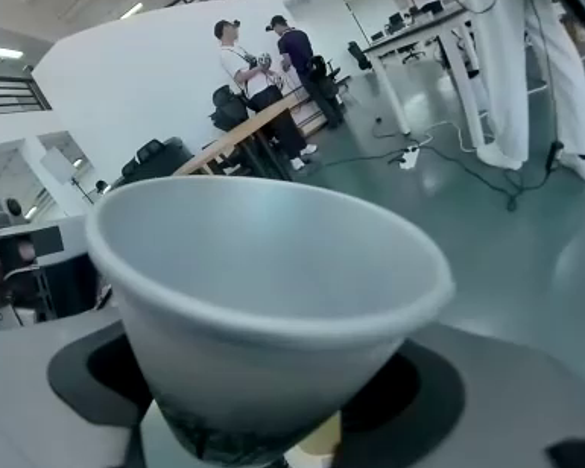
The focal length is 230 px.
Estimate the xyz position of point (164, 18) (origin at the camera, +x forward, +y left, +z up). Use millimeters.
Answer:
(1919, 1582, 2816)

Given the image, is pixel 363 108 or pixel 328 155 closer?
pixel 328 155

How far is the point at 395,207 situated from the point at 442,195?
238mm

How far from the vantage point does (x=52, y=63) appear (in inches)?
65.49

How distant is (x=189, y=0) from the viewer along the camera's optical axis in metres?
2.867

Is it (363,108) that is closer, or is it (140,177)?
(140,177)

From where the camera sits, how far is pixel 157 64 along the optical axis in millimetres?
2180

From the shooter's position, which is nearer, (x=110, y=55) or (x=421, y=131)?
(x=421, y=131)

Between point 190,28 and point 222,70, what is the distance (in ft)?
2.490

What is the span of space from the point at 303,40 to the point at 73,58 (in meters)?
3.296

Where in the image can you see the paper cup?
(269, 297)

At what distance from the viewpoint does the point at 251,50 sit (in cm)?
241.0

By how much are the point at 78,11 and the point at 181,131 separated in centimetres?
534.3

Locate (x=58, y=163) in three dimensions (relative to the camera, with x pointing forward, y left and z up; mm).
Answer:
(1562, 2407, 659)

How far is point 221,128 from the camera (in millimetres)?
2584

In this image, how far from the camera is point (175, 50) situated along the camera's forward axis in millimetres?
2162

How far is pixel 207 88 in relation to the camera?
249.4 centimetres

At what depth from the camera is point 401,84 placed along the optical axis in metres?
2.684
